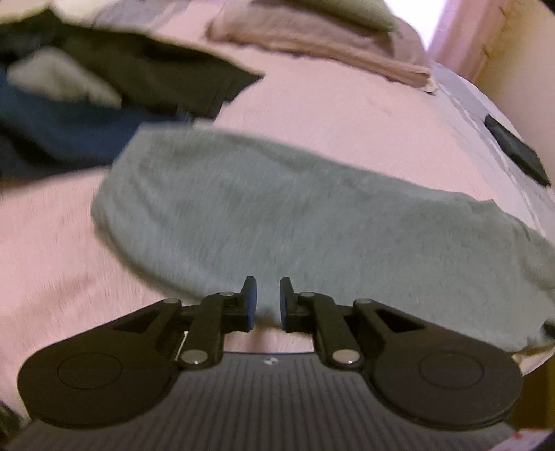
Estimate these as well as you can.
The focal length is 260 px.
Give me the depth of the point at (163, 159). (Unit: millimeters) -> 255 millimetres.
Quick one: depth of the point at (260, 357) (millimeters)? -> 61 millimetres.
Estimate the camera's range to the point at (481, 142). (Unit: millimeters) -> 556 millimetres.
which one closer to camera, the point at (331, 170) or the point at (253, 125)? -> The point at (331, 170).
Between the point at (253, 125) and the point at (163, 159), how far is it (millimeters)? -> 167 millimetres.
the camera and the point at (239, 200) less than 500 millimetres apart? (Y/N) -> Y.
